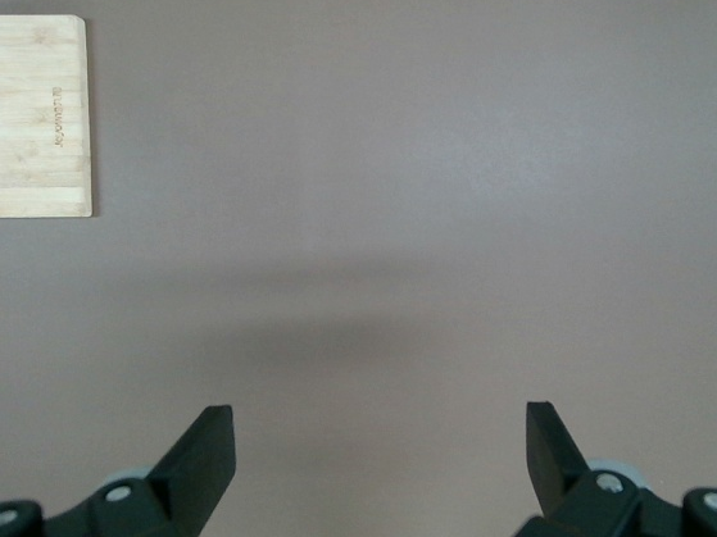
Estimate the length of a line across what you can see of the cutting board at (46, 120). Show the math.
Physical size ≈ 23.7 cm
Edges: (46, 16), (46, 215)
Size in pixels = 215 − 16 = 199 px
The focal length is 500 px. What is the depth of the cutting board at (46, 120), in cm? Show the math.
Distance from the camera = focal length × physical size / size in pixels = 500 × 23.7 / 199 = 59.5 cm
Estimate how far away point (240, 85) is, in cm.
59.5
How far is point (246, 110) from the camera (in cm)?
59.6
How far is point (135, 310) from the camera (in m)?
0.612
